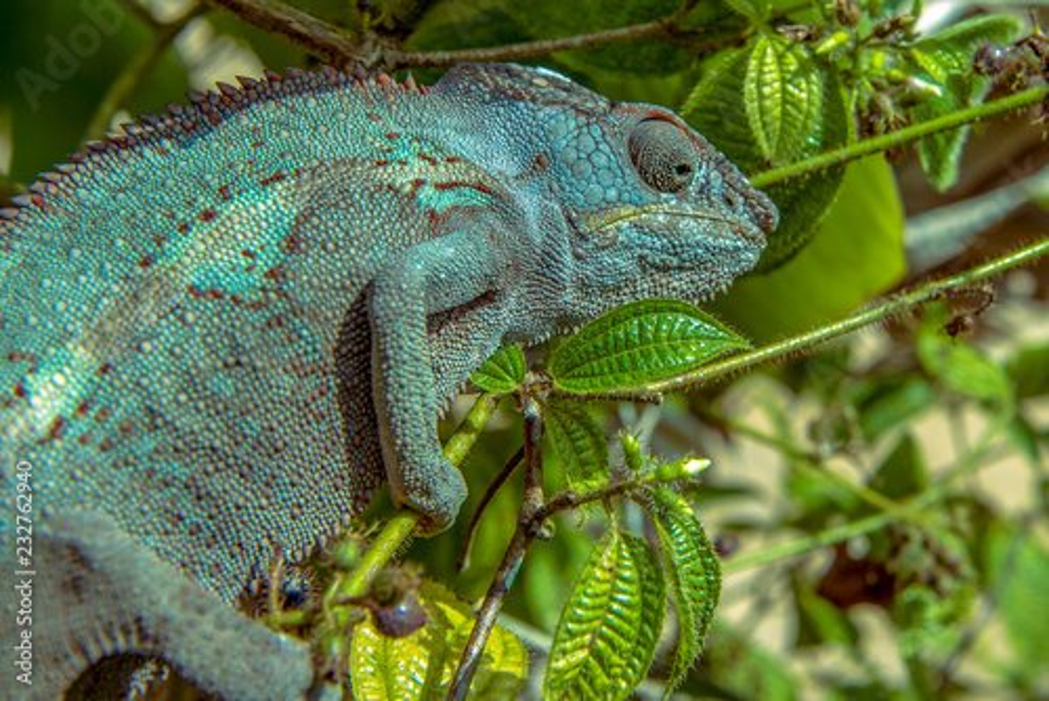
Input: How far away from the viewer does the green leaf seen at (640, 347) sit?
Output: About 12 in.
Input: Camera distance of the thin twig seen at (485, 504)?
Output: I'd say 12 in.
